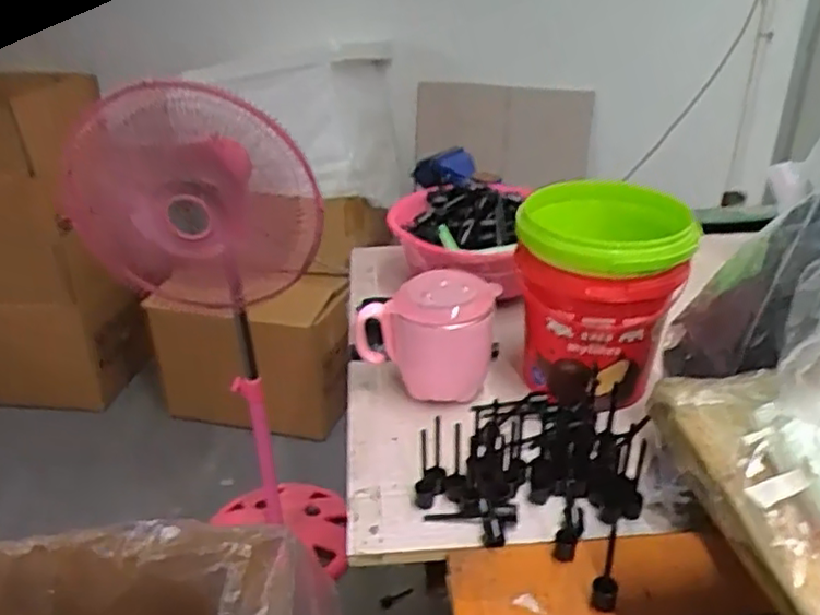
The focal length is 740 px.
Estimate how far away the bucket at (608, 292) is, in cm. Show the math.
Edge pixels: (620, 181), (620, 406)
Physical size: about 18.7 cm
Size in the image = 406 - 181 = 225 px
Depth = focal length * physical size / size in the image = 740 * 18.7 / 225 = 61.5 cm
